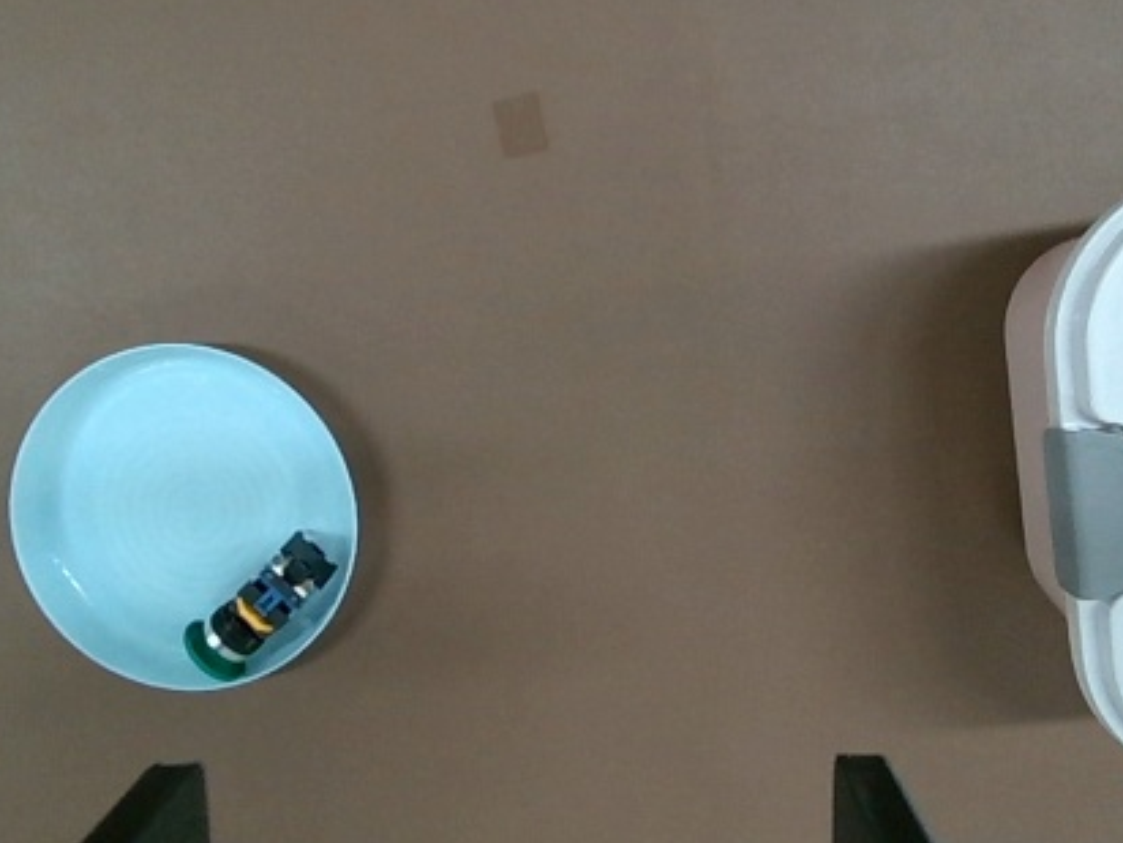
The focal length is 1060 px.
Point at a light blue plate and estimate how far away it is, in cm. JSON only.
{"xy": [170, 467], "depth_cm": 56.4}
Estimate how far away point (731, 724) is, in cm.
56.6
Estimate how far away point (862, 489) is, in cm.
54.9
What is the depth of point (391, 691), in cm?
57.4
